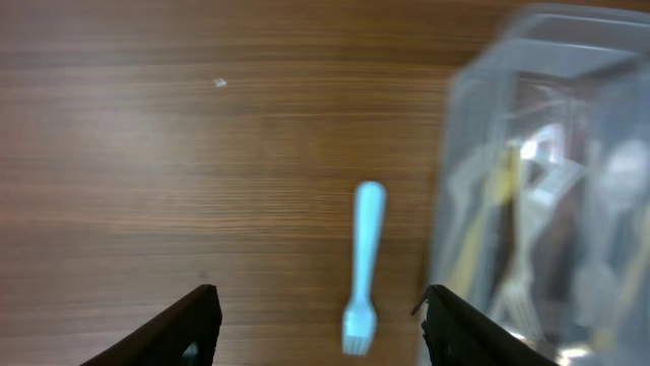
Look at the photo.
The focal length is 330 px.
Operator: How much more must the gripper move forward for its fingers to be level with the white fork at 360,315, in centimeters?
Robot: about 13.7cm
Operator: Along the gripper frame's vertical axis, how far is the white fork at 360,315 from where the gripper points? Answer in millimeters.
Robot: down 158mm
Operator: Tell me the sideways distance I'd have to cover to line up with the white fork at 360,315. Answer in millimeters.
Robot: right 31mm
